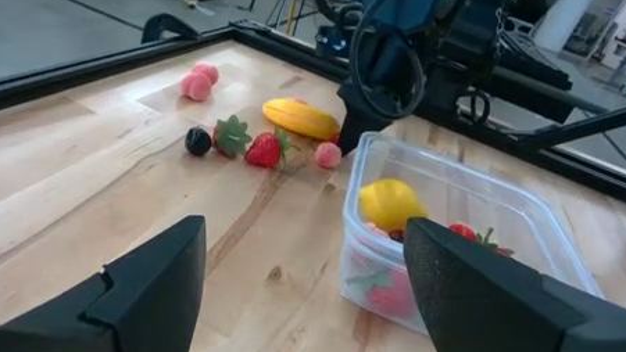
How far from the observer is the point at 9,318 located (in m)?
0.228

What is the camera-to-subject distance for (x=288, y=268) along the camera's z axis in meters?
0.341

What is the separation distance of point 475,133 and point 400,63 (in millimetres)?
420

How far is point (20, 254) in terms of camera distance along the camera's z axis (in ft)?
0.865

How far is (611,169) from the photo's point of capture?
2.642 ft

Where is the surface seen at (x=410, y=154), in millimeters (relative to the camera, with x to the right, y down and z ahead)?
(88, -20, 427)

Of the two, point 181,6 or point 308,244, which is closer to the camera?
point 308,244

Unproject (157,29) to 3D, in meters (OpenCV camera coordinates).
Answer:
(-0.246, -0.231, 0.677)

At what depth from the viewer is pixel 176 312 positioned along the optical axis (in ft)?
0.264

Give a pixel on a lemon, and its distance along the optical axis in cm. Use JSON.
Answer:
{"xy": [387, 203], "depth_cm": 39.5}

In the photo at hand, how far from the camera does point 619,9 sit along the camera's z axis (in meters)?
4.062

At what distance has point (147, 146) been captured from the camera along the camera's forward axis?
1.371ft

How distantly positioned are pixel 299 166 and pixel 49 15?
274.2 cm

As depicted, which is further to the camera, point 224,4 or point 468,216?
point 224,4

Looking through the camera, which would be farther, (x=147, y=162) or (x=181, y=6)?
(x=181, y=6)

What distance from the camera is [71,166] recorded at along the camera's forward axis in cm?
35.2

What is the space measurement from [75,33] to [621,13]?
4.364 m

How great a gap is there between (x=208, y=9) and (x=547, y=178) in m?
3.367
